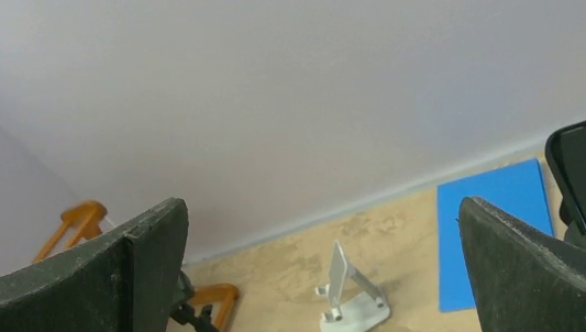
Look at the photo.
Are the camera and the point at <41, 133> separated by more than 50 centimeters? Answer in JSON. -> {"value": true}
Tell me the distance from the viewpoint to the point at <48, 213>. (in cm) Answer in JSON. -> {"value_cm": 97.9}
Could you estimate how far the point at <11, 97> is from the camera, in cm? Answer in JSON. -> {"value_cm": 89.3}
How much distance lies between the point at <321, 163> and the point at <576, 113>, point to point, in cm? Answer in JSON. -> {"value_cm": 42.2}
